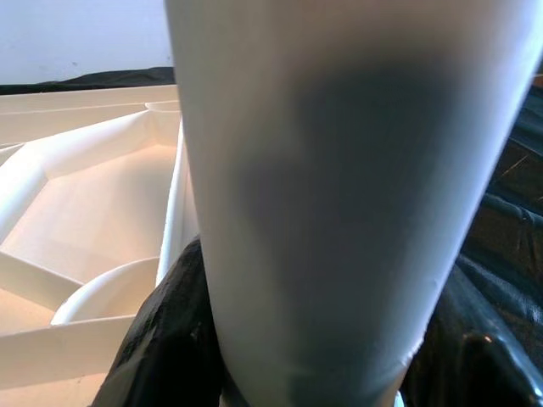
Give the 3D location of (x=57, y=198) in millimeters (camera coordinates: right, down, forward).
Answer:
(-149, 0, 236)

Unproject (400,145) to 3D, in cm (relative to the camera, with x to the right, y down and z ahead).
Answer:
(1.7, -0.7, 4.6)

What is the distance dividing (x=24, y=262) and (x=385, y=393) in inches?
7.53

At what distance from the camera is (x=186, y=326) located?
0.192 ft

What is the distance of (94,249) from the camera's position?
0.634ft

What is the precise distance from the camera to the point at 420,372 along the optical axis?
6.1 centimetres

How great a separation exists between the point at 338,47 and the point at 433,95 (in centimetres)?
1.4

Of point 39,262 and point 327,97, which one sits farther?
point 39,262

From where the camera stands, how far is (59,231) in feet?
0.681

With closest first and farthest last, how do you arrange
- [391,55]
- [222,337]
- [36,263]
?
[391,55]
[222,337]
[36,263]

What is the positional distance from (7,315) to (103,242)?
0.190 ft

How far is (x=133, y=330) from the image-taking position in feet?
0.201

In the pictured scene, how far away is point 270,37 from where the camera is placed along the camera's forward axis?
0.141 feet

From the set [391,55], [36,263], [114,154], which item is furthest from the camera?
[114,154]

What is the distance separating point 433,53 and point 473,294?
0.144ft

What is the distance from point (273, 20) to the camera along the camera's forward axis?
0.137ft

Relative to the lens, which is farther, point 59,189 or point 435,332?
point 59,189

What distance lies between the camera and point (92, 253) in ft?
0.622

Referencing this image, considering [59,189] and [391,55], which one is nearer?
[391,55]

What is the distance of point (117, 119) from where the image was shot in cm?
27.7

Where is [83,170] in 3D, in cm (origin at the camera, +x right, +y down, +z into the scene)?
(-14.6, -2.3, 26.4)

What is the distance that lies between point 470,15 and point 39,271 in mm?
204

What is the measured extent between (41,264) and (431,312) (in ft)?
0.637
